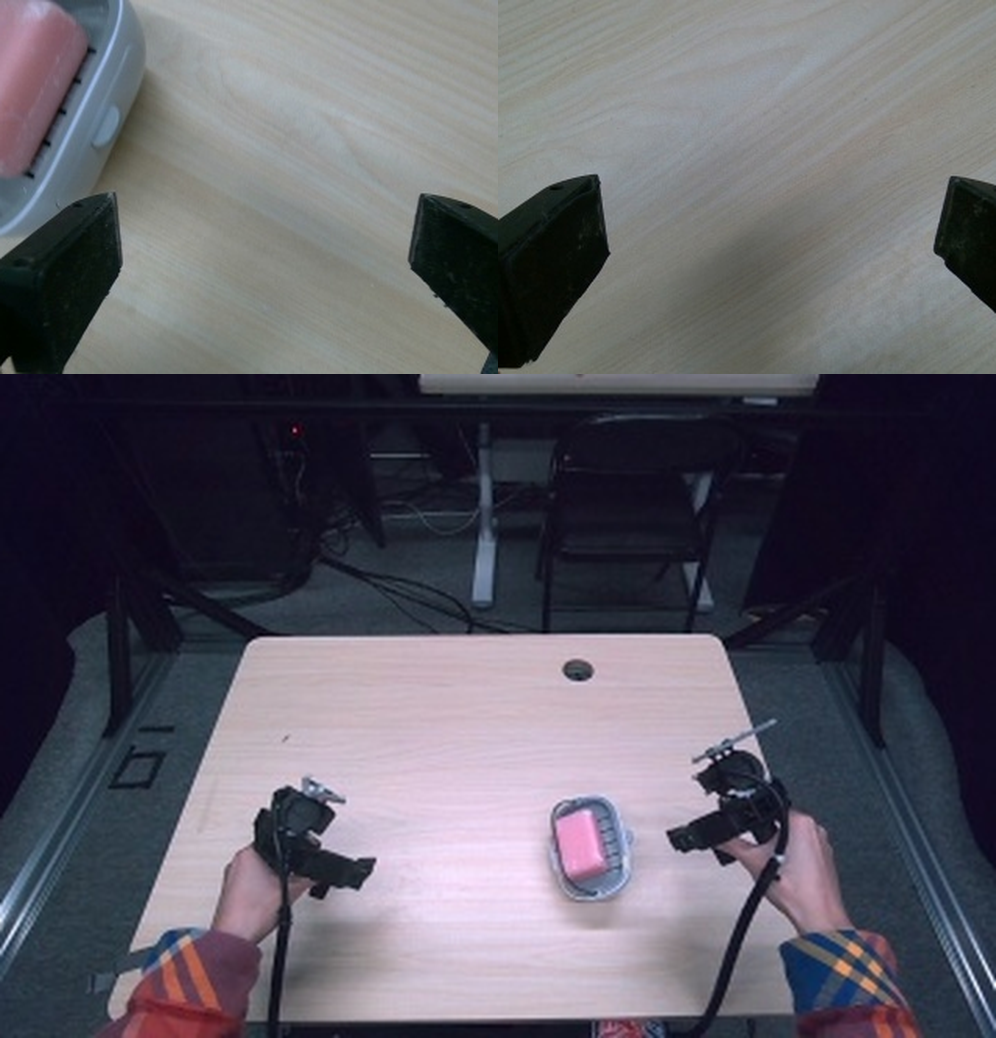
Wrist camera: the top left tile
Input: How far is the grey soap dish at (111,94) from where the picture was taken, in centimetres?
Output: 15.6 cm
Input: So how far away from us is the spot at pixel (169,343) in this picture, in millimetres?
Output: 186 mm
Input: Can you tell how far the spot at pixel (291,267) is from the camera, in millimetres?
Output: 193 mm
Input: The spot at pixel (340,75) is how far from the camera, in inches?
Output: 8.1 in
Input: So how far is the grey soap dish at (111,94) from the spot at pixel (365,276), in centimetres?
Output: 16.5 cm
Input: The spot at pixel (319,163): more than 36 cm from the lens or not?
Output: no
